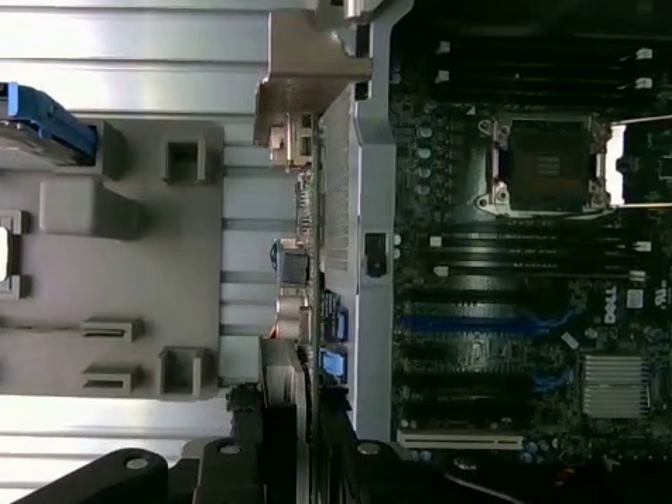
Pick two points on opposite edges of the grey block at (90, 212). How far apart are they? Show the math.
Actual size ≈ 2.8 cm
Edges: (89, 235), (94, 178)
Size in pixels = √((94 − 89)² + (235 − 178)²) = 57 px
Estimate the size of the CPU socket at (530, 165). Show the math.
Actual size ≈ 8.1 cm
Edges: (489, 165), (603, 165)
Size in pixels = 603 − 489 = 114 px
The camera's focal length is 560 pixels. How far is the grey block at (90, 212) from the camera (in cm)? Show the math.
Depth = focal length × actual size ÷ size in pixels = 560 × 2.8 ÷ 57 = 27.5 cm
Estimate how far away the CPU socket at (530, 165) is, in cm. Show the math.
Depth = focal length × actual size ÷ size in pixels = 560 × 8.1 ÷ 114 = 39.8 cm
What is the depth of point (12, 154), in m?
0.33
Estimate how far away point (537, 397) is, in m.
0.40
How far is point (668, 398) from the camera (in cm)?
39.5
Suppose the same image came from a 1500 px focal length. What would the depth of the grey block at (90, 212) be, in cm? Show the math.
Depth = focal length × actual size ÷ size in pixels = 1500 × 2.8 ÷ 57 = 73.7 cm
